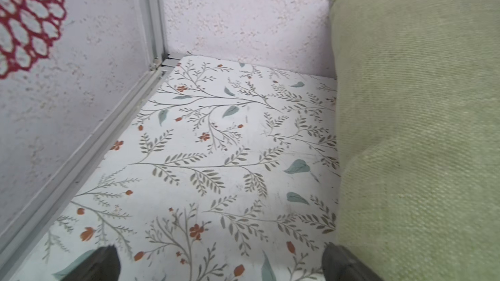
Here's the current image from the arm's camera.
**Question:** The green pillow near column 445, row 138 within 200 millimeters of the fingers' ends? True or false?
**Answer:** True.

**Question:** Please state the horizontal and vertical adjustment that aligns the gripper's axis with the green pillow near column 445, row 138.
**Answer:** 123 millimeters right, then 26 millimeters up.

